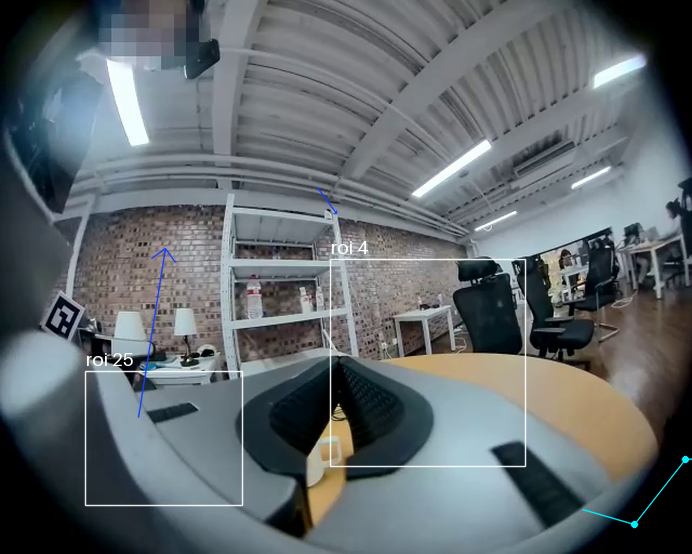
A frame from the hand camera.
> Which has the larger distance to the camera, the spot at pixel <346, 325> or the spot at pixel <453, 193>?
the spot at pixel <453, 193>
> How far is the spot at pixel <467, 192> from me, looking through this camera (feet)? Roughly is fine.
9 ft
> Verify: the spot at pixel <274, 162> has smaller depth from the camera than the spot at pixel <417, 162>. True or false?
true
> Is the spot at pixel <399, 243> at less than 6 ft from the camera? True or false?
false
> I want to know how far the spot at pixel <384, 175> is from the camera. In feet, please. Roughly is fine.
7 ft
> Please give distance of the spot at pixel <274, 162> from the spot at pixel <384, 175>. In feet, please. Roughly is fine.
5 ft
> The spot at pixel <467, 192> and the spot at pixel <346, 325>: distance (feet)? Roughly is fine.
11 ft
